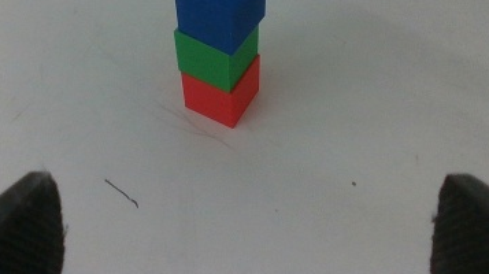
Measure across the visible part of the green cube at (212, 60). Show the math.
True size ≈ 6.1 cm
Edge pixels: (178, 61), (252, 59)
Size in pixels = √((252 - 178)² + (61 - 59)²) = 74 px
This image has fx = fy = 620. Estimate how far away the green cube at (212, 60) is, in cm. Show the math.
Distance from the camera = focal length × true size / size in pixels = 620 × 6.1 / 74 = 51.1 cm
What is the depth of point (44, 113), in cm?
56.2
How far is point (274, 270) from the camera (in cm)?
46.3
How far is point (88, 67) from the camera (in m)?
0.595
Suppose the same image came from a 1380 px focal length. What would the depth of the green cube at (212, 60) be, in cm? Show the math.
Distance from the camera = focal length × true size / size in pixels = 1380 × 6.1 / 74 = 113.8 cm
